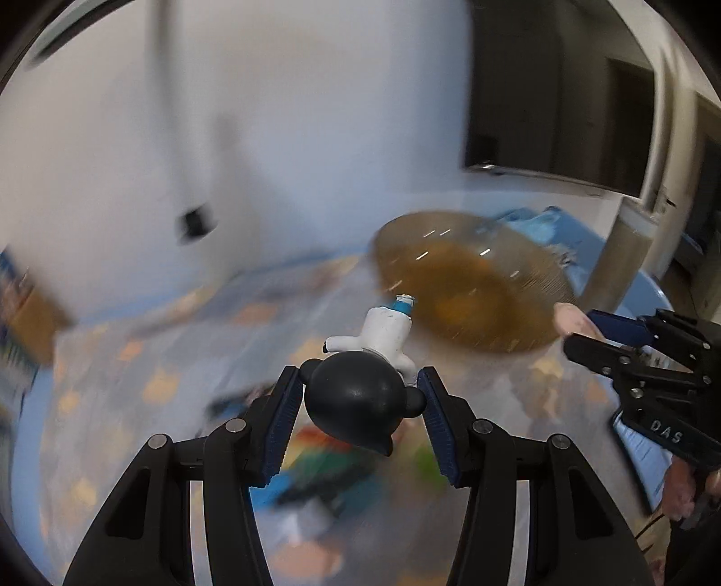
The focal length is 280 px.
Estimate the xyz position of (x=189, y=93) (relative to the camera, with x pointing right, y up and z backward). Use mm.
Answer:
(-195, 243, -208)

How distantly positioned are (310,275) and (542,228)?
0.441 meters

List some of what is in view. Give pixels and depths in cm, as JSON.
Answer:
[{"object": "bowl", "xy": [464, 289], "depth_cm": 36.5}]

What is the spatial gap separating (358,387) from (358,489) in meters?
0.153

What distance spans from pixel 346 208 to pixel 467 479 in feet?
1.269

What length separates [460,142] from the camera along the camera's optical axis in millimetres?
375

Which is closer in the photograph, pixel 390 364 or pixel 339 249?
pixel 390 364

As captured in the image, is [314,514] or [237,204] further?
[237,204]

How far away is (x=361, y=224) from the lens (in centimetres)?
42.2

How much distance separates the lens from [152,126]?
0.213 metres

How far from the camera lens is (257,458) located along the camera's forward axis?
0.209ft

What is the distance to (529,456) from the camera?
0.197ft

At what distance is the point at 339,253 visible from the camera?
443mm

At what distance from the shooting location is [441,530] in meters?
0.157

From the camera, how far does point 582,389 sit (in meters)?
0.239

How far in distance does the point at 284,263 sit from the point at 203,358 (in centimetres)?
20.4

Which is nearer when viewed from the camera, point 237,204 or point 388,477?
point 388,477

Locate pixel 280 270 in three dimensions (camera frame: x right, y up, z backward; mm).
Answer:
(-95, 39, -333)
